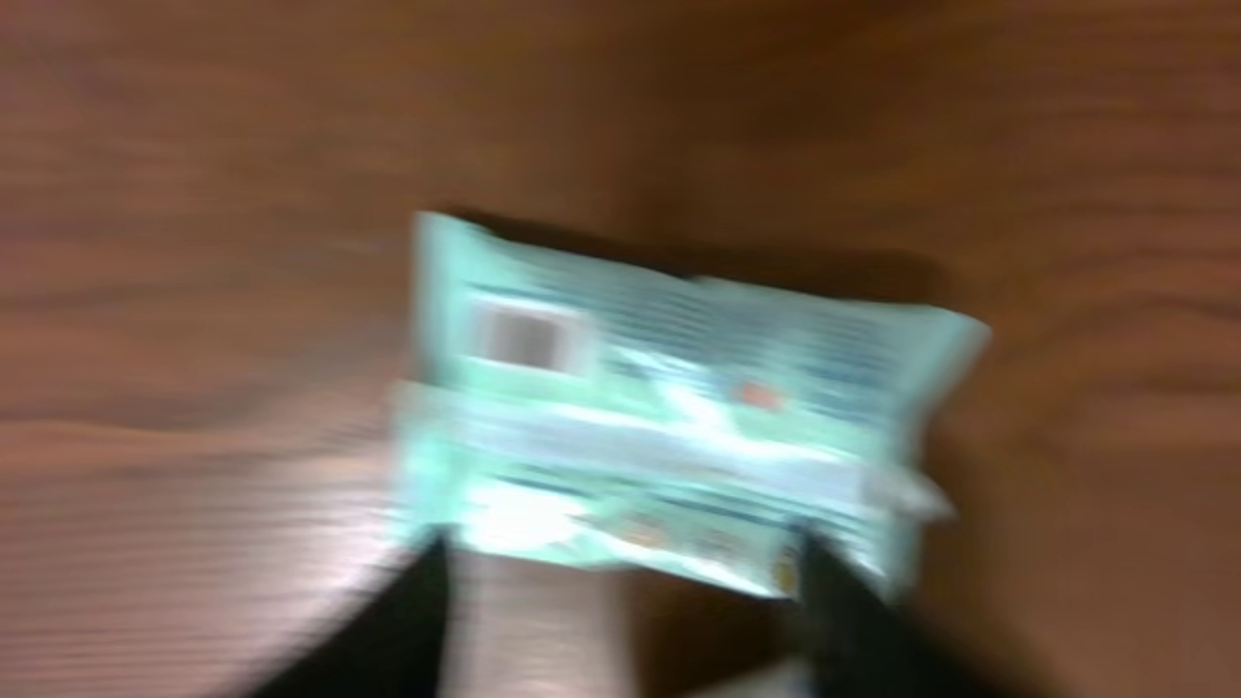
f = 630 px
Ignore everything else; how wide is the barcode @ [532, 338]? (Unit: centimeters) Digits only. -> 1.4
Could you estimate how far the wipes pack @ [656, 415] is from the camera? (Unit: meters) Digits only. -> 0.147
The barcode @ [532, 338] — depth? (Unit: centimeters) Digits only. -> 14.8
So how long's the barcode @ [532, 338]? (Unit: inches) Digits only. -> 1.0
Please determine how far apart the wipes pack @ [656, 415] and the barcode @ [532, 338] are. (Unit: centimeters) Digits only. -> 3.4
